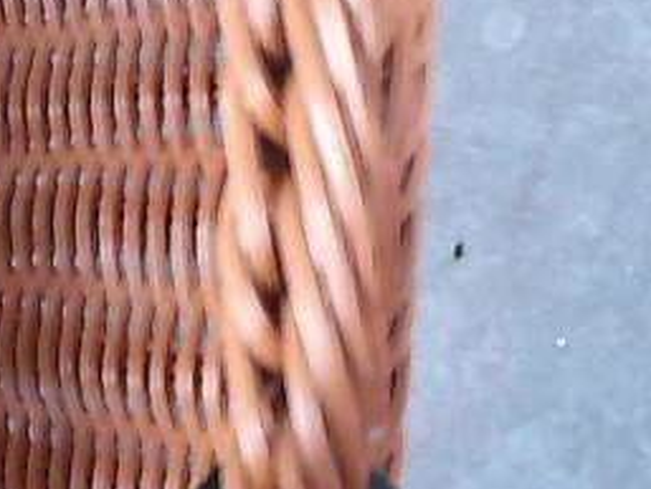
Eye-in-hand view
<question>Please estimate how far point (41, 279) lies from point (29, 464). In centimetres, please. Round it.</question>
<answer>3</answer>
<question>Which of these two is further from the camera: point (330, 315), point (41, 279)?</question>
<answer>point (41, 279)</answer>
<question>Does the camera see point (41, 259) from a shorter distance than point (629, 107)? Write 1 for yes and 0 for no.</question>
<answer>1</answer>
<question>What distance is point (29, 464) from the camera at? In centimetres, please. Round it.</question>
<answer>20</answer>
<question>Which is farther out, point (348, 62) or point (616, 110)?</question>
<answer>point (616, 110)</answer>
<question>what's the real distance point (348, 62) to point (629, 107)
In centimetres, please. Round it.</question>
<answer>20</answer>
